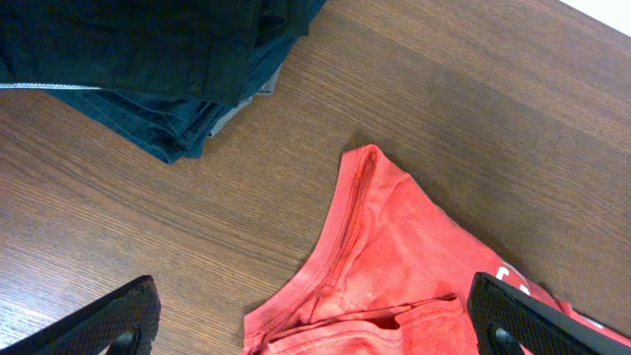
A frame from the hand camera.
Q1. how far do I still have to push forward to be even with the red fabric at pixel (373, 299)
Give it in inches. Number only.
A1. 5.9

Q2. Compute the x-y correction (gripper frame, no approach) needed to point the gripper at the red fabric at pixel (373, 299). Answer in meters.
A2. right by 0.054 / down by 0.162

